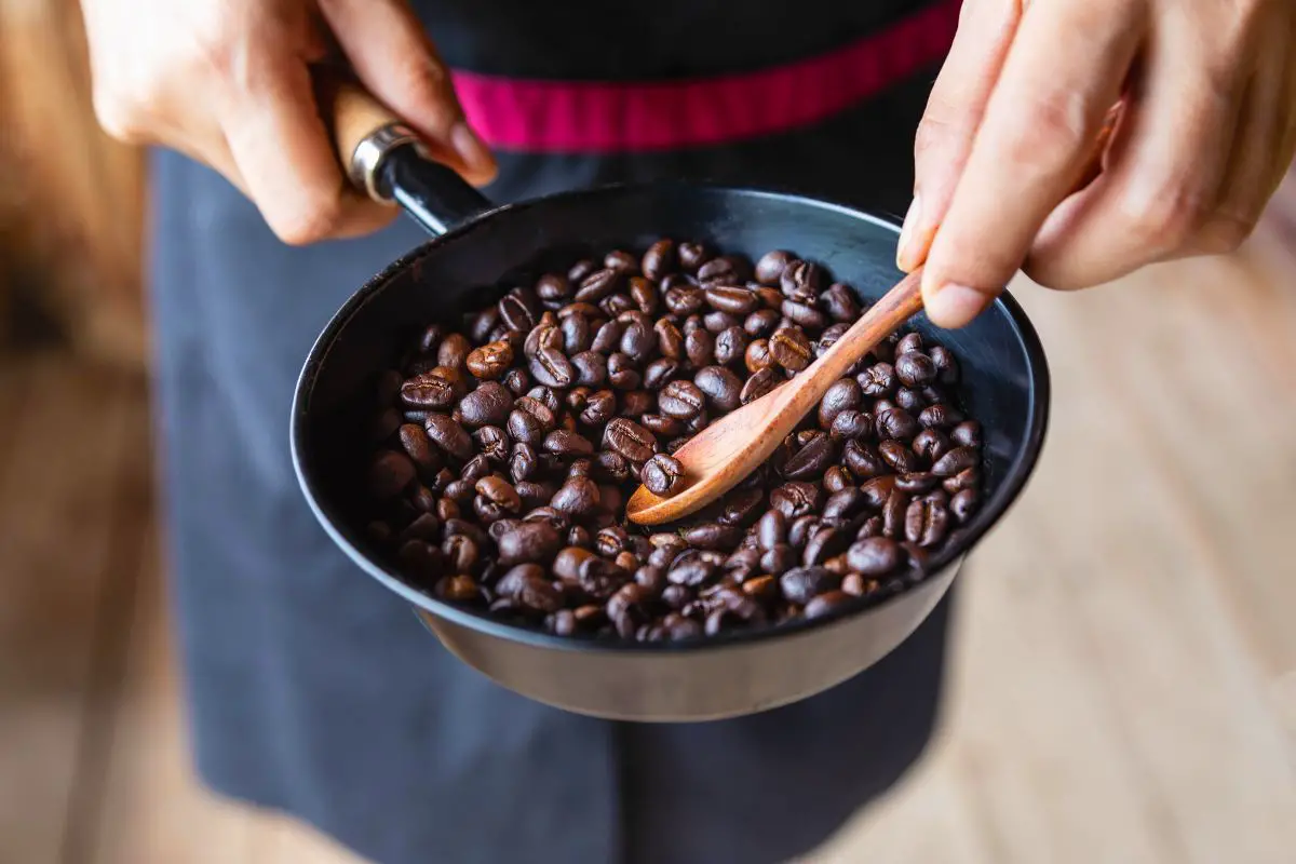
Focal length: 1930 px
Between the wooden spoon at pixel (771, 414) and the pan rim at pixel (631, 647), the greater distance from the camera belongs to the wooden spoon.
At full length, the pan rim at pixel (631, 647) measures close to 6 in.
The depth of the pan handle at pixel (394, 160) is 18 in.
